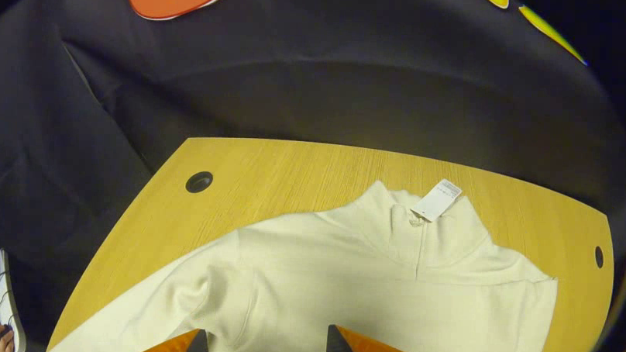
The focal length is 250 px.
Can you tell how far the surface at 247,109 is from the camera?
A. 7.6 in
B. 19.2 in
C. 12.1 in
B

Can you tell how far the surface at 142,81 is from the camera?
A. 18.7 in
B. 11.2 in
A

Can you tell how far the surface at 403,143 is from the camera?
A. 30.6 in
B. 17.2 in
B

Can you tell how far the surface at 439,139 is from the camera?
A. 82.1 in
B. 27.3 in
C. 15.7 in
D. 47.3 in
C

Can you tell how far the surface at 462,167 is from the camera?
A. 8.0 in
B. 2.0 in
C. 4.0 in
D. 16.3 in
D

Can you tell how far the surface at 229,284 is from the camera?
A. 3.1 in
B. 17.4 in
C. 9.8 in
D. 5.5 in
C

